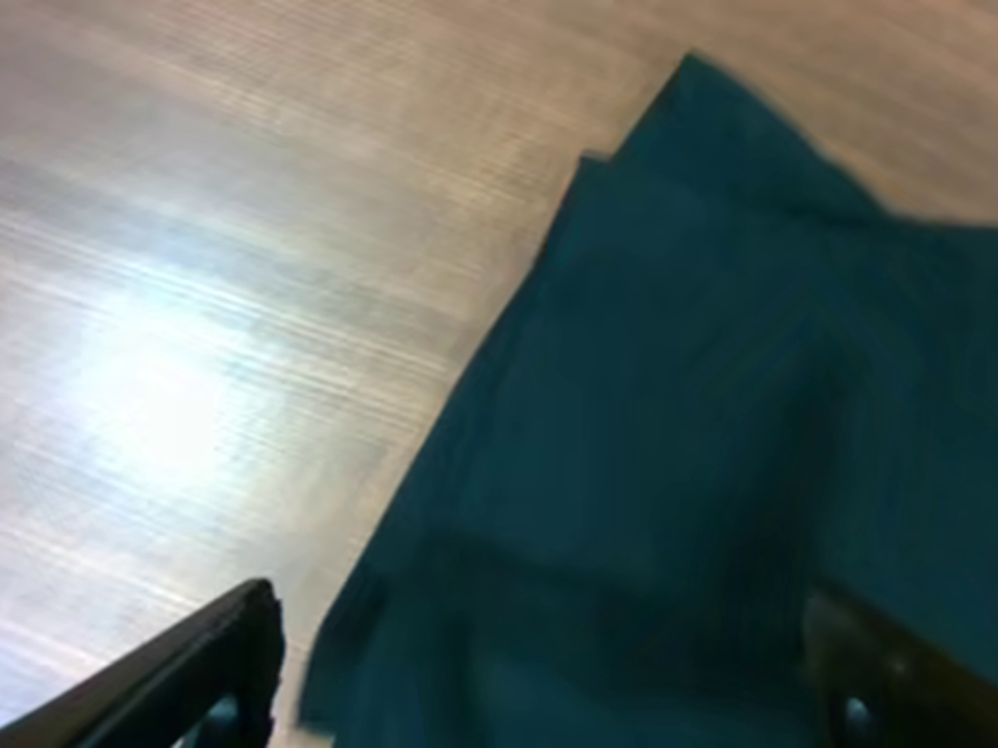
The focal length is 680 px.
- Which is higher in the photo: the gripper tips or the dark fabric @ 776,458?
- The dark fabric @ 776,458.
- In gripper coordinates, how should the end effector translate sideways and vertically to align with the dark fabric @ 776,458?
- 8.2 centimetres right and 6.1 centimetres down.
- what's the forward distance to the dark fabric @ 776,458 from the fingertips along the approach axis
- Roughly 13.3 centimetres.
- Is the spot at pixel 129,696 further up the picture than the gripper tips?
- No.
